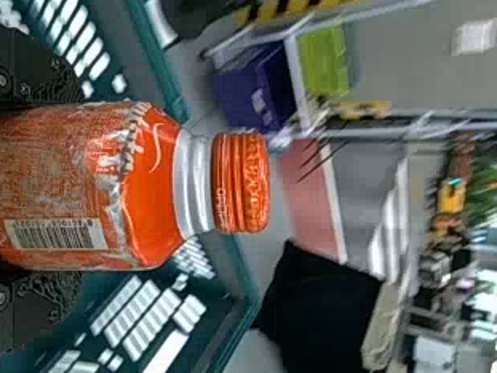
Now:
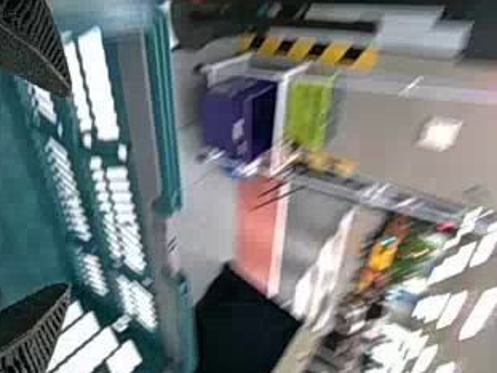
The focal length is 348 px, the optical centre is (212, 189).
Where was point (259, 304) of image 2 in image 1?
[334, 274]
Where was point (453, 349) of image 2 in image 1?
out of view
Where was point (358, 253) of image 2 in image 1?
[426, 201]
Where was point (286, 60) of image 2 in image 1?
[288, 18]
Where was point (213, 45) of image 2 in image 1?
[211, 28]
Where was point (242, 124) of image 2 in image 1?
[260, 94]
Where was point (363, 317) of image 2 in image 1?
[448, 270]
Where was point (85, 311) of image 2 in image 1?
[138, 280]
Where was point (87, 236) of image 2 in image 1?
hidden
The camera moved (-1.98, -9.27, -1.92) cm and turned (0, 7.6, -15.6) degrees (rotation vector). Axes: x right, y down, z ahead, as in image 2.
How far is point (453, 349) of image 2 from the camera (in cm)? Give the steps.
In image 1: out of view, so can't triangulate
Estimated depth ≈ 477.3 cm
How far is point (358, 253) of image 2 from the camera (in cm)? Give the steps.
In image 1: (426, 201)
Lens distortion: small
Without the rotation = (426, 201) rotated by (0, -7.6, 15.6) degrees = (357, 248)
Parallax in y = 248 - 253 = -5 px, too small to triangulate
Estimated depth ≈ 654.2 cm
